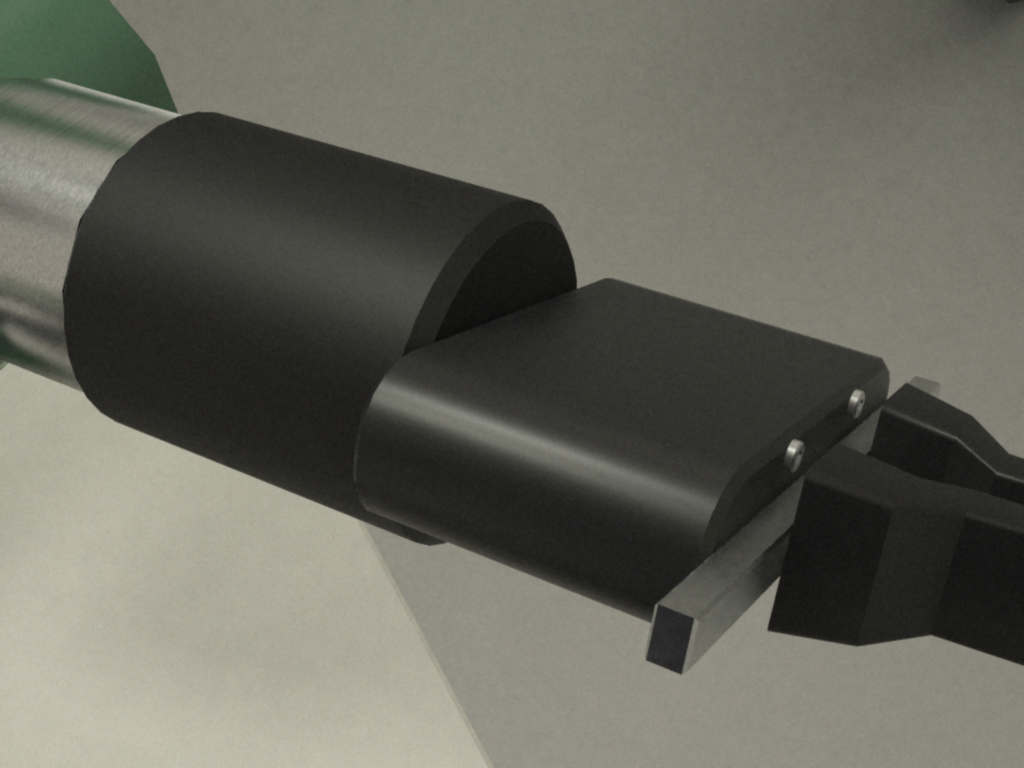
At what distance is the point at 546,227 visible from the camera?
0.266 metres

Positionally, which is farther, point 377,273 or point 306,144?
point 306,144

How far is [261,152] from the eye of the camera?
10.63 inches

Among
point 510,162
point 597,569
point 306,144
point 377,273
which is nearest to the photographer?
point 597,569

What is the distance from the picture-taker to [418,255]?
24.5 cm

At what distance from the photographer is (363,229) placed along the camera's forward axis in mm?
251

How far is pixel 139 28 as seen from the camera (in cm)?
200.2

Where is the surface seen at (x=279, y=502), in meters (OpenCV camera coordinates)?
(-0.075, 0.038, 0.477)

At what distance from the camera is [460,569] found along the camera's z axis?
52.27 inches

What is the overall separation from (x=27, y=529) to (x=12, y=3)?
0.205m

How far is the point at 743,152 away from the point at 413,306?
160.1cm

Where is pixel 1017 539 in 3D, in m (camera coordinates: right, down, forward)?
(0.073, 0.022, 0.214)

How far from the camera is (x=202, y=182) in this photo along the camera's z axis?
10.43 inches

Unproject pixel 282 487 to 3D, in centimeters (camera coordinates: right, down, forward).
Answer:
(-4.2, 1.9, 27.4)

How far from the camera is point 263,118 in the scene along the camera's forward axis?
1.846 metres

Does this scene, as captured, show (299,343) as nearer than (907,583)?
No

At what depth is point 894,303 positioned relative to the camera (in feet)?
5.215

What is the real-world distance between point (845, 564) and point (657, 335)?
6.3 centimetres

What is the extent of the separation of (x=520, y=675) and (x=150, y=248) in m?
1.022

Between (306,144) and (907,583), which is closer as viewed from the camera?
(907,583)

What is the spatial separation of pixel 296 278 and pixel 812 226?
58.83 inches

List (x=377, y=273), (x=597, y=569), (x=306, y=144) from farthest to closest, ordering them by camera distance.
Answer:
(x=306, y=144) > (x=377, y=273) > (x=597, y=569)

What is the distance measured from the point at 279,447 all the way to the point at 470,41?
1781 millimetres
